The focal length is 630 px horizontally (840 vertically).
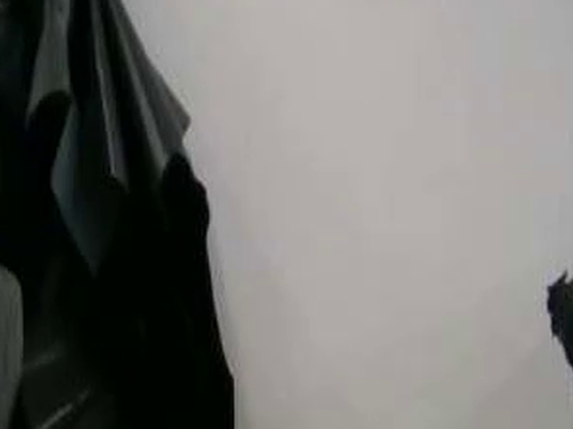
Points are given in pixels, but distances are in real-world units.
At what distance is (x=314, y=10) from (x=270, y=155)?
8.6 centimetres

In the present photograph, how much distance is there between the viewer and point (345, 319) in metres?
0.517

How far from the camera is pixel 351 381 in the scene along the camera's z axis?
0.526m

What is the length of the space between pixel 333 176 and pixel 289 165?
0.115ft

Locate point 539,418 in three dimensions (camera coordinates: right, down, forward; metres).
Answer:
(0.210, 0.130, 0.542)

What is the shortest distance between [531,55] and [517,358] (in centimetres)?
18.1

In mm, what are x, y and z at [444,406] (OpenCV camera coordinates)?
(131, 122, 535)

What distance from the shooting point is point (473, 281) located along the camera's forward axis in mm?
518

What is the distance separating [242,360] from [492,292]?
20.6 cm

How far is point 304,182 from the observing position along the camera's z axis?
0.496m

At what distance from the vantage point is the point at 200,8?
47.0 centimetres

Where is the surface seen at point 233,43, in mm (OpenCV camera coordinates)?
(-41, -95, 475)

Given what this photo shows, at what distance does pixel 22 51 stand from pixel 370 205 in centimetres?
27.3

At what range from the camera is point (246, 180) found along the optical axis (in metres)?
0.492

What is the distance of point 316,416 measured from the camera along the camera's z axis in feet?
1.738

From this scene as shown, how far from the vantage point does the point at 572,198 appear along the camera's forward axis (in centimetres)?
51.1

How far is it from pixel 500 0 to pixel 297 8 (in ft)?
0.481

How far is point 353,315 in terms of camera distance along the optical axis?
1.695 feet
